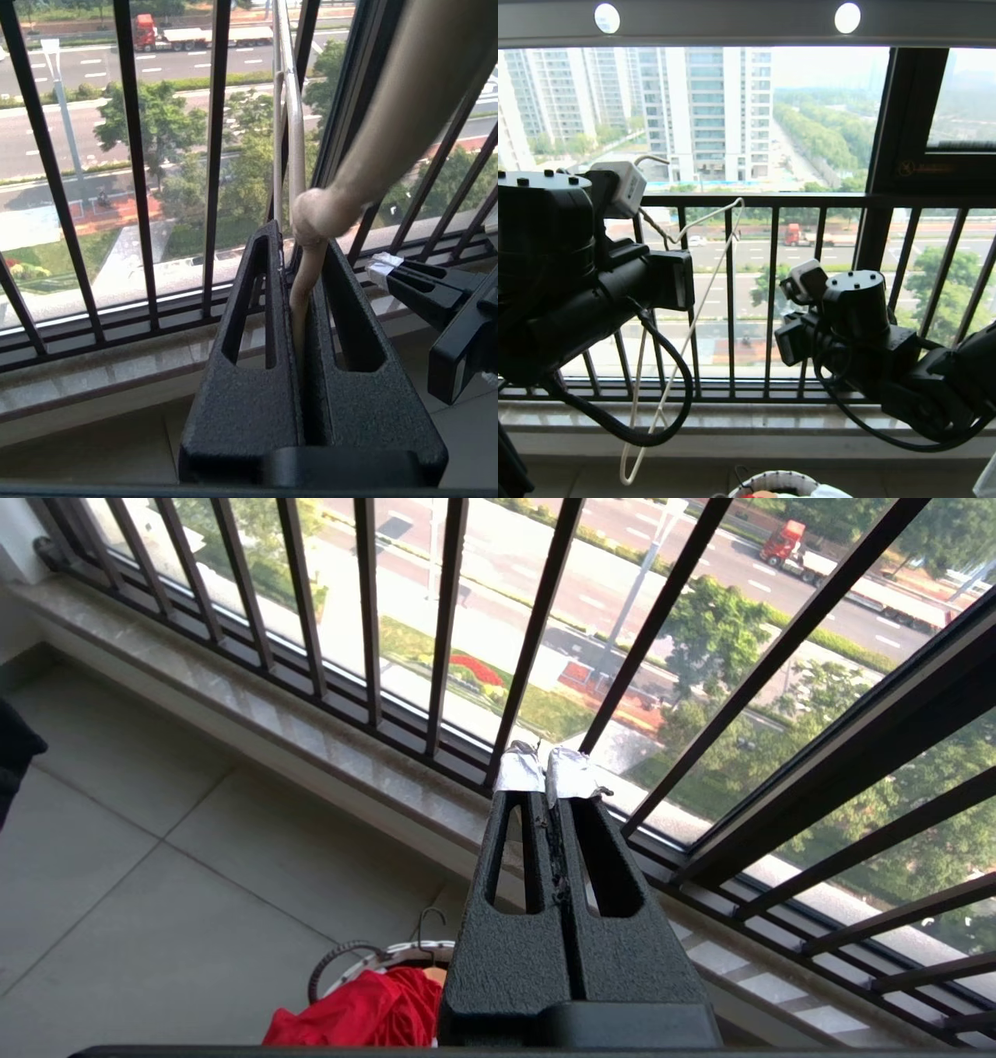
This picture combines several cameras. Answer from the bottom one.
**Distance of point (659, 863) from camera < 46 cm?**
Nope.

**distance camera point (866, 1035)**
65.1 cm.

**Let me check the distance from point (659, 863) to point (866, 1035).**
33.9 cm.

